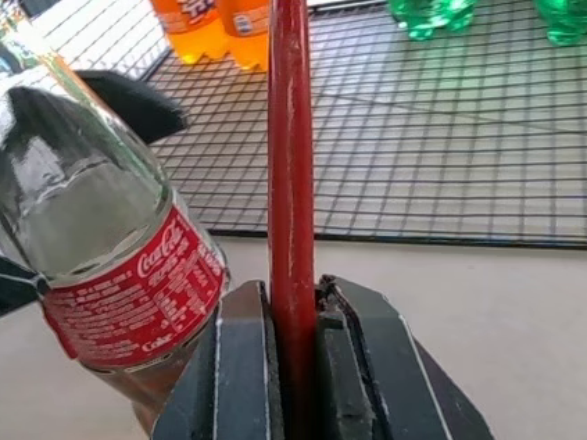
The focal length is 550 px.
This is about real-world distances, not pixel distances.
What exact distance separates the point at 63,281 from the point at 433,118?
237mm

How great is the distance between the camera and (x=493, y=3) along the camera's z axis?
1.277 ft

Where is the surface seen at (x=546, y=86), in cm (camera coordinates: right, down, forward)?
(13.6, -7.2, 31.4)

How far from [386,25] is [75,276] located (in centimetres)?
33.2

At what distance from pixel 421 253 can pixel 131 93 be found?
140 mm

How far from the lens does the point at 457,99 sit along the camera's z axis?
12.77 inches

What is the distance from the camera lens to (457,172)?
0.916 ft

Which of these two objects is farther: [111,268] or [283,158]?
[111,268]

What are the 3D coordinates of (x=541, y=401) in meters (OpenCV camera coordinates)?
(0.082, 0.061, 0.187)

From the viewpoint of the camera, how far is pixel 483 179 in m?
0.271

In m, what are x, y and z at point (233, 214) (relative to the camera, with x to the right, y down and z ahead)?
(-0.032, -0.003, 0.292)

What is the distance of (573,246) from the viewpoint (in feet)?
0.752

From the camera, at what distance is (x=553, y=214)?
245 mm

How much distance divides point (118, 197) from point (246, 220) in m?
0.148

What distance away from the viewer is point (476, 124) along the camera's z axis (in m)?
0.304

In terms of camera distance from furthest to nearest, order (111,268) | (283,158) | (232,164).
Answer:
(232,164) > (111,268) > (283,158)

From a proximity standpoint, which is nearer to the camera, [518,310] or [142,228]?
[142,228]

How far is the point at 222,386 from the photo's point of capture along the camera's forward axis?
6.5 centimetres

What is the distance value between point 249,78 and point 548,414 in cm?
29.7

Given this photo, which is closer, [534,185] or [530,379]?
[530,379]

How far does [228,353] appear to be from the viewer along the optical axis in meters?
0.070

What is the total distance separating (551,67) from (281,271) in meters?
0.299

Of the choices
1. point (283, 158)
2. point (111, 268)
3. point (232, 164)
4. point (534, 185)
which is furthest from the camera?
point (232, 164)
